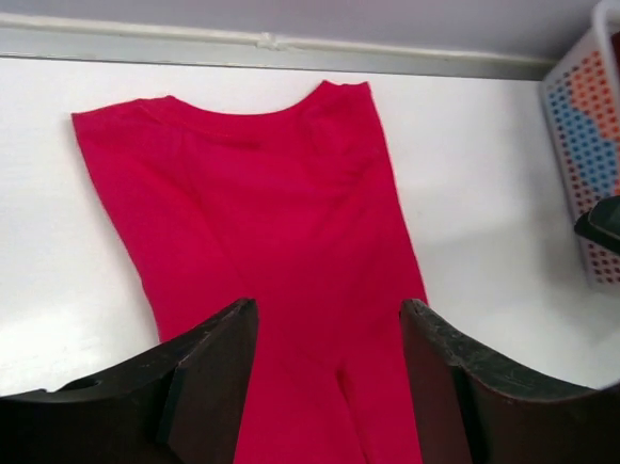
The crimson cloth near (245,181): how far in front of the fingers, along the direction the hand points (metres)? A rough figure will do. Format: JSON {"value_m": 0.17}
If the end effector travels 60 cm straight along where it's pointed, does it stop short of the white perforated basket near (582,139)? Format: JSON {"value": false}
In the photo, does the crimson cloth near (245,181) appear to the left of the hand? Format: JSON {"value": true}
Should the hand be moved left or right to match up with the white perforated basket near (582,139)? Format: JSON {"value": "right"}
